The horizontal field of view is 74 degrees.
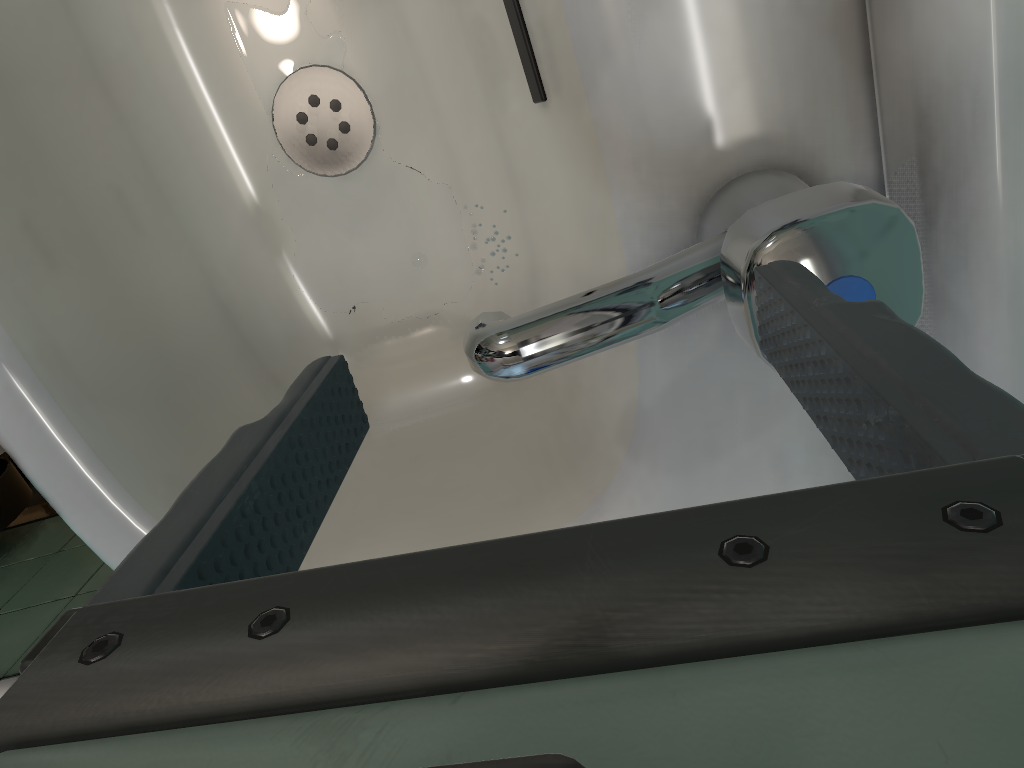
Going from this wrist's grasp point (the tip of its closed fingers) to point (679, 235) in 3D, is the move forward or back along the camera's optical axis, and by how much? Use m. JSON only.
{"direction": "forward", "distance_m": 0.083}

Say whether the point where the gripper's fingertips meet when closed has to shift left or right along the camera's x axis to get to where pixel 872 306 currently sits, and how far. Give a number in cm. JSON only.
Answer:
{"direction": "right", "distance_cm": 6.1}

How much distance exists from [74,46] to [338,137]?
134 millimetres

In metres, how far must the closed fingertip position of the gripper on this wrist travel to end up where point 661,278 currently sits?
0.07

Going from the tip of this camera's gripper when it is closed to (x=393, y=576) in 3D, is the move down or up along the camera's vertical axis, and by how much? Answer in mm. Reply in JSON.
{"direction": "down", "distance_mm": 30}

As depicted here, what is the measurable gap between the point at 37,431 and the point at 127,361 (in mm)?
54

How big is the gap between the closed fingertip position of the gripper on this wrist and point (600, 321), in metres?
0.05

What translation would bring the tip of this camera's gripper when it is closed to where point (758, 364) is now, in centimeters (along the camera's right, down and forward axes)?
(9.5, 0.0, 10.4)

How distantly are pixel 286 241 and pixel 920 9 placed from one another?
13.15 inches

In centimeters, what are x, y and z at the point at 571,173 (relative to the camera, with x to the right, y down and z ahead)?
(2.6, -9.2, 29.6)

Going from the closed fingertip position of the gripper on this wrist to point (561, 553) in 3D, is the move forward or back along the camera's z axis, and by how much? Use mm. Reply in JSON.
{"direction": "back", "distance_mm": 113}

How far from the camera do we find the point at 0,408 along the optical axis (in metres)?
0.32

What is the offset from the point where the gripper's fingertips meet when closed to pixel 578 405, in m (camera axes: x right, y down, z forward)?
(0.026, 0.020, 0.177)

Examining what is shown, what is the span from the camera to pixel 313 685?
6.4 cm

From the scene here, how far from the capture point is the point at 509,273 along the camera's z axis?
39.8cm

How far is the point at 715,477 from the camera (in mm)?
315

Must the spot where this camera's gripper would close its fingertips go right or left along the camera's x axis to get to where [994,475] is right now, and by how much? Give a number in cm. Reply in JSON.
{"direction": "right", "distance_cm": 3.8}

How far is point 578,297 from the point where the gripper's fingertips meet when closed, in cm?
5.4

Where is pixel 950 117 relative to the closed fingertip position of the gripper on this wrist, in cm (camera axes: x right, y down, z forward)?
(12.2, -7.2, 1.9)

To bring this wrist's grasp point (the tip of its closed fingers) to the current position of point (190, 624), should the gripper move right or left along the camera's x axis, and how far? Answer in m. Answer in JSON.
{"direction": "left", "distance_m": 0.046}
